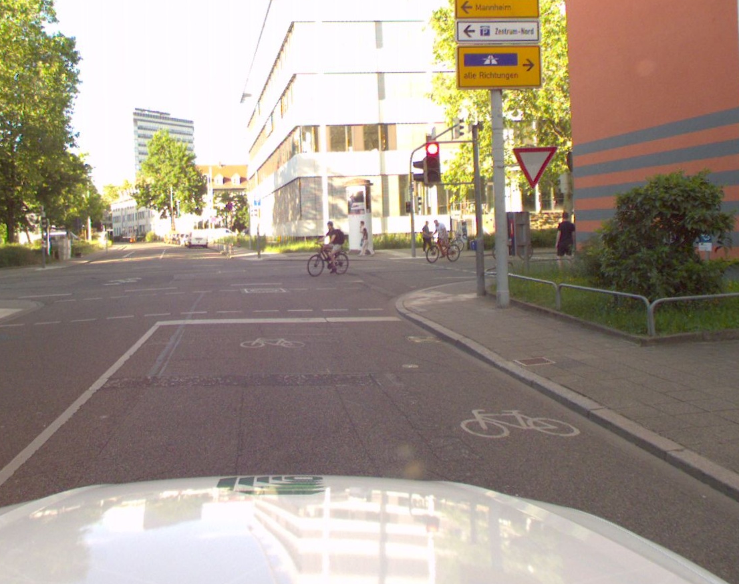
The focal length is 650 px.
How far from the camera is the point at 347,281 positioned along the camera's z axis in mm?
18845

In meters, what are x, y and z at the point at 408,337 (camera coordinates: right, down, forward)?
(0.48, 0.63, 9.90)

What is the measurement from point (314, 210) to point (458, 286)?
31451 mm

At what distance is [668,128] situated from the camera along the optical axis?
1467cm

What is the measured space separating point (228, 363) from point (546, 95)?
31.0 meters

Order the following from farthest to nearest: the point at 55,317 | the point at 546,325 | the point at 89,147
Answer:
the point at 89,147 > the point at 55,317 > the point at 546,325

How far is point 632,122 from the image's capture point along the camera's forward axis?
51.6 feet

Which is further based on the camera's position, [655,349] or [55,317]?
[55,317]

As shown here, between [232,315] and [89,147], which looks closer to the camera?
[232,315]

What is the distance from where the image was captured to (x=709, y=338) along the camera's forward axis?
27.6 ft

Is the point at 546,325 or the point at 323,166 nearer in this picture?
the point at 546,325

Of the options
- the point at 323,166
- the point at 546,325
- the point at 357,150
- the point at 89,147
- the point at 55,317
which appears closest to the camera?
the point at 546,325

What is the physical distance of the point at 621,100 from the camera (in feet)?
52.6

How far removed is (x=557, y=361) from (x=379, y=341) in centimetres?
259

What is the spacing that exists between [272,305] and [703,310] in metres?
7.60

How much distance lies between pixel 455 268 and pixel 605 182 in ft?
22.8

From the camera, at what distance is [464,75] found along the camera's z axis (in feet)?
37.0

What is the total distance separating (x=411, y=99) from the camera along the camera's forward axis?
47923 millimetres

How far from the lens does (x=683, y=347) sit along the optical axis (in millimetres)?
8113

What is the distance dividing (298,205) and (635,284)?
39666mm

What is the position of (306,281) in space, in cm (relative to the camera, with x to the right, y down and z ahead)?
(-199, -32, 1904)

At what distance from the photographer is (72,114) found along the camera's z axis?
33133 mm

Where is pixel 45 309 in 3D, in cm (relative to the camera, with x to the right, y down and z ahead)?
(-752, 44, 1400)
